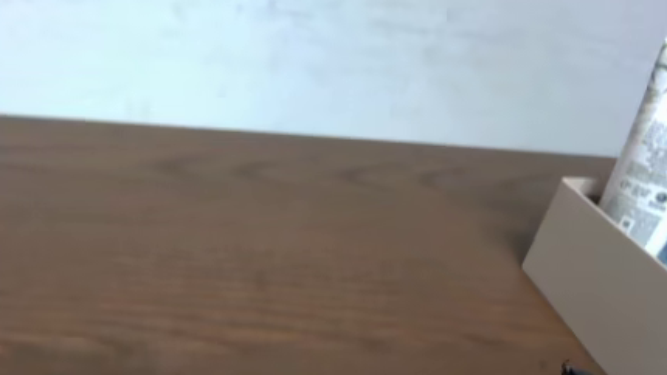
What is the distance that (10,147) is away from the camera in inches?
19.30

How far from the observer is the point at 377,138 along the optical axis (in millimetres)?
657

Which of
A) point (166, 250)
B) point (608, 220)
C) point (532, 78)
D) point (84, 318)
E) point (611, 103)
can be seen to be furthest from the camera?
point (611, 103)

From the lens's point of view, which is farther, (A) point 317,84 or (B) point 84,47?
(A) point 317,84

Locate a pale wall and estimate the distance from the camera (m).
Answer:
(267, 19), 0.555 m

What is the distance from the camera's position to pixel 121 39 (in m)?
0.536

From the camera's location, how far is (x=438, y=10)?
0.587 m

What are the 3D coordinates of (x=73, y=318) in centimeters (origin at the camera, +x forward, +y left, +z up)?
(31.3, 17.0, -8.5)

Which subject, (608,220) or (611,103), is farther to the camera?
(611,103)

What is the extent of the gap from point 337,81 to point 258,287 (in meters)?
0.314

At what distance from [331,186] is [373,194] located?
4.4 cm

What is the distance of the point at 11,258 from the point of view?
352mm

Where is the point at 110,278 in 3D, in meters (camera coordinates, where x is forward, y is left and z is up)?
(0.353, 0.162, -0.066)

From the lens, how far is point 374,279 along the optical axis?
405mm

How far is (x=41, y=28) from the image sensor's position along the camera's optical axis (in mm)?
515

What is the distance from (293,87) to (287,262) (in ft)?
0.866

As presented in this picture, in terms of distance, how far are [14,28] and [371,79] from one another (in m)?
0.391

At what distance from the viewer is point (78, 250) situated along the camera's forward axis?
0.372 m
